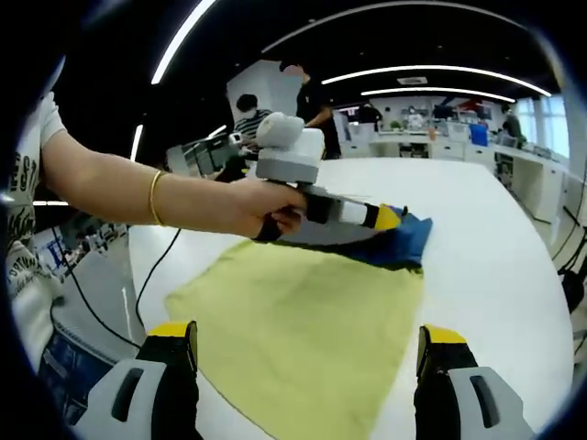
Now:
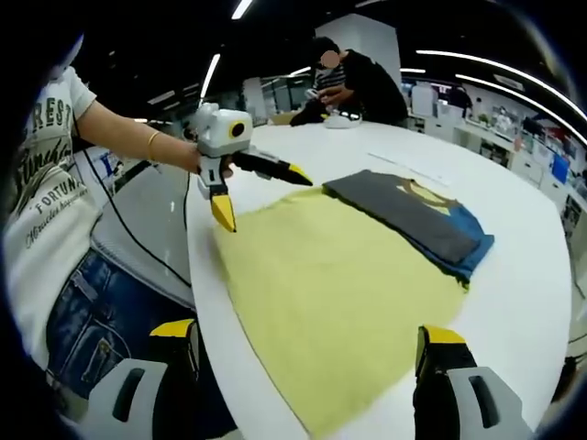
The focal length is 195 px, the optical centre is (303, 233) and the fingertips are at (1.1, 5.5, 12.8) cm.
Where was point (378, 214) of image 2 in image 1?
[312, 244]
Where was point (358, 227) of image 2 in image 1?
[296, 261]
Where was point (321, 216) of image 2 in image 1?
[260, 262]
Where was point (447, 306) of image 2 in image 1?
[406, 297]
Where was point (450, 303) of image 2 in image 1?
[409, 293]
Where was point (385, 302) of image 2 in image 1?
[344, 318]
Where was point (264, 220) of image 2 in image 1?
[207, 283]
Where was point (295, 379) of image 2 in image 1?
[283, 419]
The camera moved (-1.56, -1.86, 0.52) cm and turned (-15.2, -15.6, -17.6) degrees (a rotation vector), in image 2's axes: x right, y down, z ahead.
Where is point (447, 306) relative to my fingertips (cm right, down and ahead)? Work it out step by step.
Same point in image 1: (406, 297)
Lens distortion: too large to triangulate
Estimated depth ~ 16.8 cm
Right of the camera ~ 16.6 cm
Down from the camera ~ 8.4 cm
Offset = (right, down, depth) - fingertips = (16.6, 8.4, 16.8) - (1.1, 5.5, 12.8) = (15.5, 2.9, 4.0) cm
If I closed now, would that point be between the fingertips? no
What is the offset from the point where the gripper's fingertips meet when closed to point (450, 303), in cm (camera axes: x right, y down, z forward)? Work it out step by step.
Same point in image 1: (409, 293)
Lens distortion: too large to triangulate
Estimated depth ~ 16.9 cm
Right of the camera ~ 17.3 cm
Down from the camera ~ 8.2 cm
Offset = (right, down, depth) - fingertips = (17.3, 8.2, 16.9) - (1.1, 5.5, 12.8) = (16.2, 2.7, 4.1) cm
If I closed now, would that point be between the fingertips? no
